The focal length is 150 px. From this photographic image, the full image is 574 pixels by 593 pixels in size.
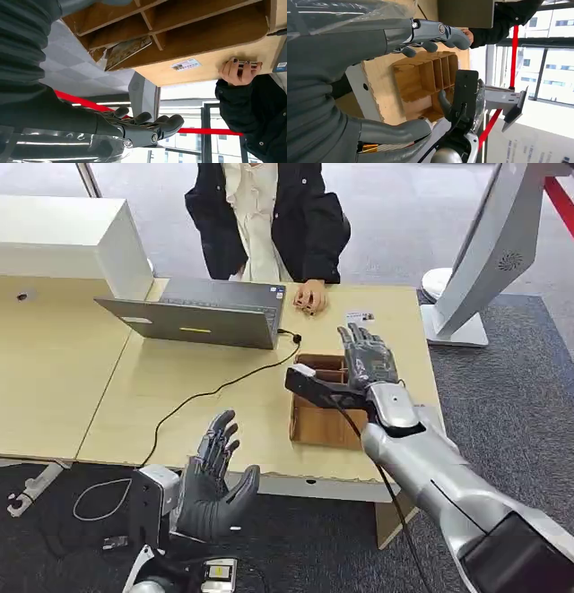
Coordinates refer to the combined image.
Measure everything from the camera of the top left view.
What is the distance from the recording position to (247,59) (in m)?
0.39

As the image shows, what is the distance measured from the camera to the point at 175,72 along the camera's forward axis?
519 millimetres

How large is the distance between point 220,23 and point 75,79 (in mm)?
3298

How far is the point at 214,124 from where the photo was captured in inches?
141.02

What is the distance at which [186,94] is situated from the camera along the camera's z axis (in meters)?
3.16

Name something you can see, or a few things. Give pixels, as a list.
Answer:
- card (128, 51)

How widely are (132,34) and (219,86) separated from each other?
434 mm

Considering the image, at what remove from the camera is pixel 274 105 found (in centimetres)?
58.9

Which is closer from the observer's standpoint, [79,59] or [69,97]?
[69,97]

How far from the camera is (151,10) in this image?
15.8 cm

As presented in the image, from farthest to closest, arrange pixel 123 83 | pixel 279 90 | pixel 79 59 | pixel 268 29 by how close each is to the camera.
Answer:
1. pixel 123 83
2. pixel 79 59
3. pixel 279 90
4. pixel 268 29

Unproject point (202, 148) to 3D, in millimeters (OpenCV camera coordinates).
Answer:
(1262, 1404, 3103)

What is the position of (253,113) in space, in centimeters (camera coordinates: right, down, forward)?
(46.0, 12.8, 60.7)

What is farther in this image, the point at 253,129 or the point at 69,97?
the point at 69,97

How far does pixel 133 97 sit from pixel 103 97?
288.4cm

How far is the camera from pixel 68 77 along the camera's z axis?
2986mm

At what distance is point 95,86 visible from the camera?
11.163 feet

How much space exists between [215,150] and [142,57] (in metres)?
3.82
